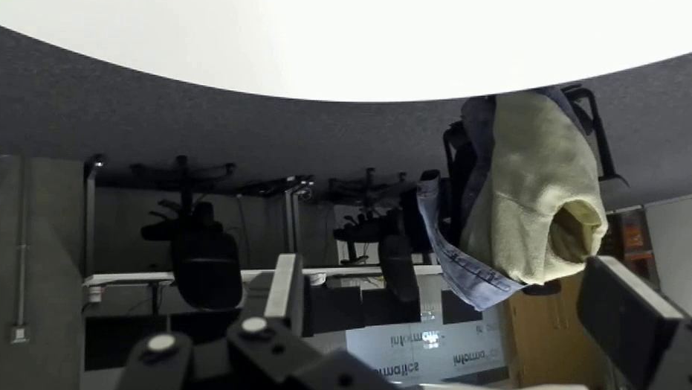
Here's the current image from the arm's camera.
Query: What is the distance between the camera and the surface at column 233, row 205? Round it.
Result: Roughly 423 cm from the viewpoint.
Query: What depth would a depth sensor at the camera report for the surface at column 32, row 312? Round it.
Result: 284 cm, roughly.
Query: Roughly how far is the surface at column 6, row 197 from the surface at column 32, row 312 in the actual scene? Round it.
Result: Around 67 cm.
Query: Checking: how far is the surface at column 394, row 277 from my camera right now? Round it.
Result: 383 cm or so.
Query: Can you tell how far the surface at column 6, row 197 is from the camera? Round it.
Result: Roughly 288 cm.
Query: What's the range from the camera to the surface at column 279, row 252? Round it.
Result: 439 cm.
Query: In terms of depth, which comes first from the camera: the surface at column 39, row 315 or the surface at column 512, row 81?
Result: I'd say the surface at column 512, row 81.
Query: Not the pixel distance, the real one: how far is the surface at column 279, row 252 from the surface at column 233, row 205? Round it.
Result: Somewhere around 57 cm.
